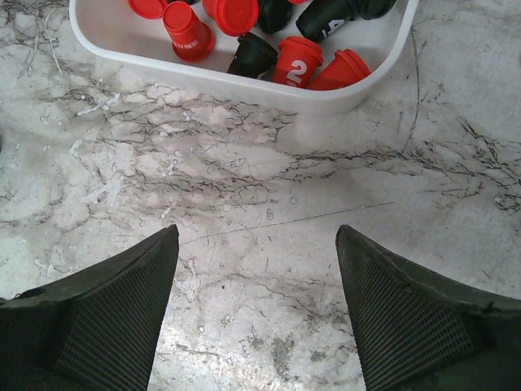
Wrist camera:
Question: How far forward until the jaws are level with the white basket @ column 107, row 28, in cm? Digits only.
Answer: 20.1

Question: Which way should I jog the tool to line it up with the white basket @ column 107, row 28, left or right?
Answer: left

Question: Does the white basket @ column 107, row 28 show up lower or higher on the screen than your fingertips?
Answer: higher

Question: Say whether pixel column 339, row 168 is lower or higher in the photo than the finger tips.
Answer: higher

